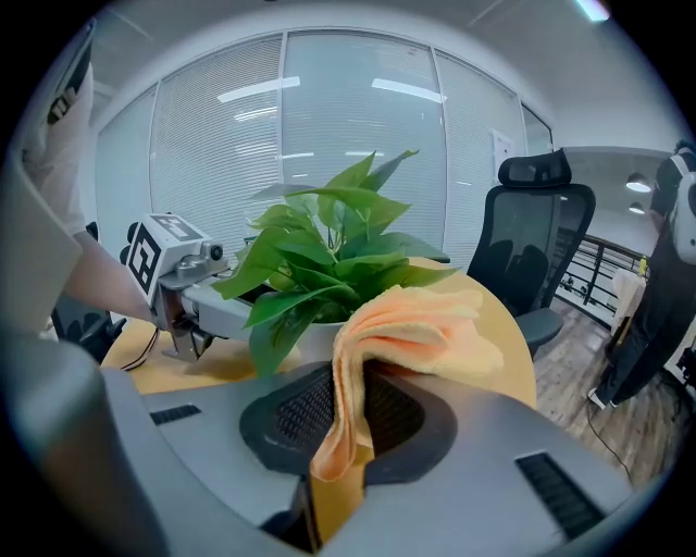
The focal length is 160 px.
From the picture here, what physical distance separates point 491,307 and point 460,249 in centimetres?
114.0

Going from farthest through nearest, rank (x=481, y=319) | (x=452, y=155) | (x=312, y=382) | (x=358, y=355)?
(x=452, y=155), (x=481, y=319), (x=358, y=355), (x=312, y=382)

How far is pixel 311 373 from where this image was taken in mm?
83

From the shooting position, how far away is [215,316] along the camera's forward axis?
0.368 ft

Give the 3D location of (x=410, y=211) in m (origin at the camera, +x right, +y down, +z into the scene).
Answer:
(0.407, -0.459, 1.030)

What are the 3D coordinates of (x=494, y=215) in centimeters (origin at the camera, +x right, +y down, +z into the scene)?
(70.3, -31.0, 62.2)

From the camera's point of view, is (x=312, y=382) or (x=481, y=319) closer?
(x=312, y=382)

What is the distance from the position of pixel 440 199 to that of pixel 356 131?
2.404ft

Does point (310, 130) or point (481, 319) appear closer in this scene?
point (481, 319)

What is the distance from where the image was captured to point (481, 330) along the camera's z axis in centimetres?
23.0

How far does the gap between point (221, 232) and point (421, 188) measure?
1.359m

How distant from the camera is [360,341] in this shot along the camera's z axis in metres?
0.097

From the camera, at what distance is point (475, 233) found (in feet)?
3.822

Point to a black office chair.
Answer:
(537,234)

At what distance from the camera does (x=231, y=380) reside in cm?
16.6

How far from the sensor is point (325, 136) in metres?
0.790

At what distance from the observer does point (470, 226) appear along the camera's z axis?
44.76 inches

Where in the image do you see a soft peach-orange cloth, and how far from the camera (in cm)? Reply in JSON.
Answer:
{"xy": [402, 337], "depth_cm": 9.8}

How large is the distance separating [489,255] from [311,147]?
1123 mm
